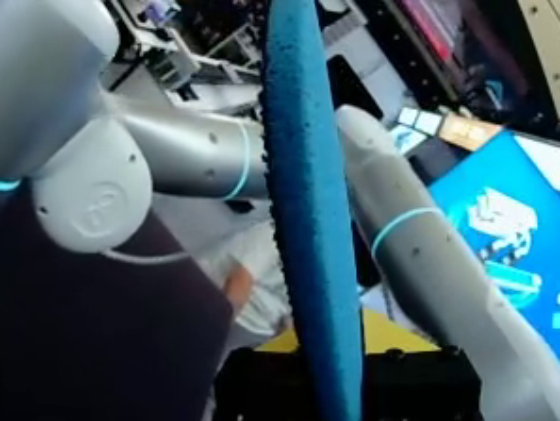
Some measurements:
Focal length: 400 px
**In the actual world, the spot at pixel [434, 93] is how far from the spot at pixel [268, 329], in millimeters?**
5733 mm

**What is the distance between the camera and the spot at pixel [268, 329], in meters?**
1.517 m

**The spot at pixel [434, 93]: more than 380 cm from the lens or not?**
yes

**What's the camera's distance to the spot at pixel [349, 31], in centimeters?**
613.1 cm

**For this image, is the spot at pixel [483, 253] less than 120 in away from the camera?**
yes

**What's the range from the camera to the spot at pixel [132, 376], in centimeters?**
62.0 cm

